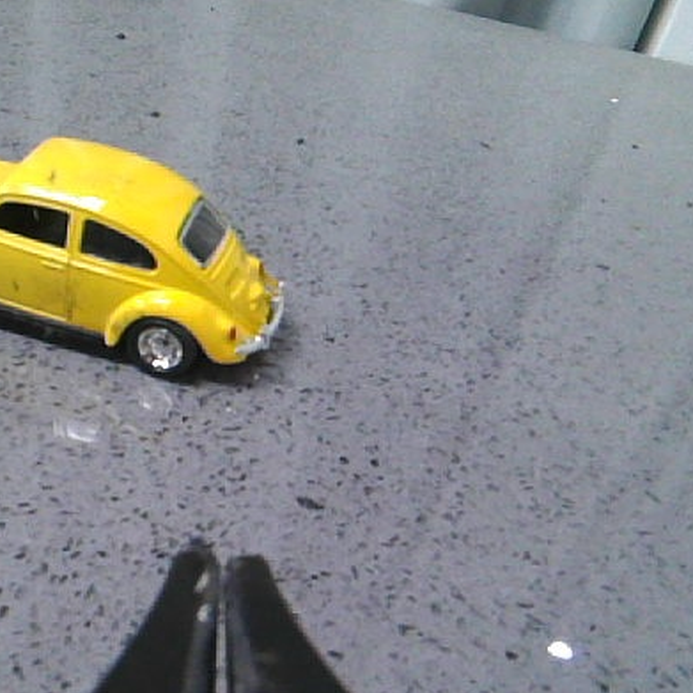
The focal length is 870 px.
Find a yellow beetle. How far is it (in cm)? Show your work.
Pixel: (85, 236)
Endpoints: (51, 321), (104, 146)
Size in pixels = √((104 − 51)² + (321 − 146)²) = 183 px
True size ≈ 4.7 cm
Depth = focal length × true size / size in pixels = 870 × 4.7 / 183 = 22.3 cm
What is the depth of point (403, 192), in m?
0.327
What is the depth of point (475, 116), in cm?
40.9
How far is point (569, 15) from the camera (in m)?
0.574
